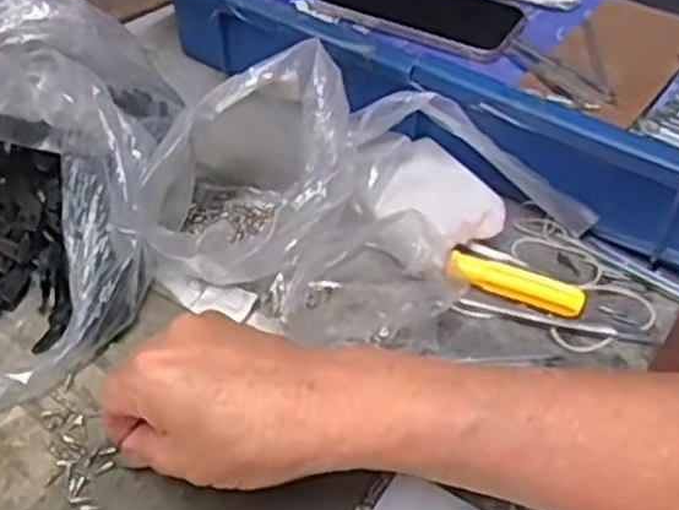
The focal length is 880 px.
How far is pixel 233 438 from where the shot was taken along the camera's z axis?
1.060 ft

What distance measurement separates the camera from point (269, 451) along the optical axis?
0.324m

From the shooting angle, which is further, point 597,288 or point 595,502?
point 597,288

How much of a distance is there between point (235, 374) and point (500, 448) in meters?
0.099

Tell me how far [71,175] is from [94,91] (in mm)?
44

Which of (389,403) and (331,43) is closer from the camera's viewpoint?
(389,403)

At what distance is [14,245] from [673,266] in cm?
34.6

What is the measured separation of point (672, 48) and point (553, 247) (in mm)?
210

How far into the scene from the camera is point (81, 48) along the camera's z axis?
0.460 meters

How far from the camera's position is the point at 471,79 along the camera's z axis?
0.467 meters

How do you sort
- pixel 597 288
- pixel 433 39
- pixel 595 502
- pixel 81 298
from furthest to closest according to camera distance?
1. pixel 433 39
2. pixel 597 288
3. pixel 81 298
4. pixel 595 502

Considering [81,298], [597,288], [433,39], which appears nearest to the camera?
[81,298]

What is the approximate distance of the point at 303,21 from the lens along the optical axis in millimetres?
507

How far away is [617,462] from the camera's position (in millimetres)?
316

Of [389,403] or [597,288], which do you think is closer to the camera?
[389,403]

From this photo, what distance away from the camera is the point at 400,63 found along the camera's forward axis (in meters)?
0.482

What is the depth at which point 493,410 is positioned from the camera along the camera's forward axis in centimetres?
32.4

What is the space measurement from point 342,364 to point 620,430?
0.099 m

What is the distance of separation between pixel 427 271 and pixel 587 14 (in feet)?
1.012

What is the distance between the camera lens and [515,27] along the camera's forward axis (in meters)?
0.650

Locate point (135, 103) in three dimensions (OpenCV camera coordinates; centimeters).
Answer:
(-11.5, -8.5, 48.4)

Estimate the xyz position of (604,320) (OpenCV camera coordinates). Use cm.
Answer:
(13.2, 3.2, 45.7)

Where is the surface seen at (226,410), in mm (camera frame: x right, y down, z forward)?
(-42, 57, 322)
